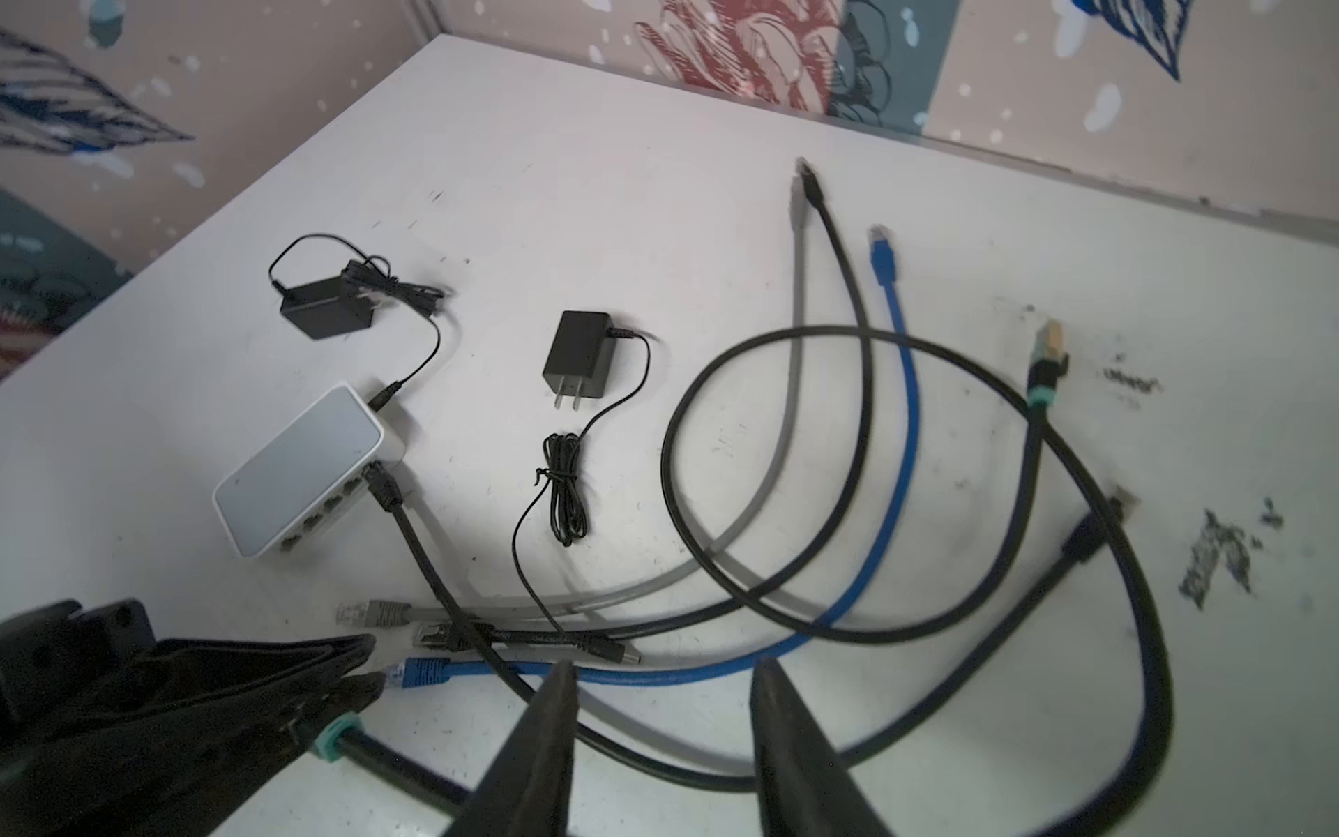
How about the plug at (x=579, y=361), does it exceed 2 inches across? No
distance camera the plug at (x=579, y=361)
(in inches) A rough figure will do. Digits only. 12
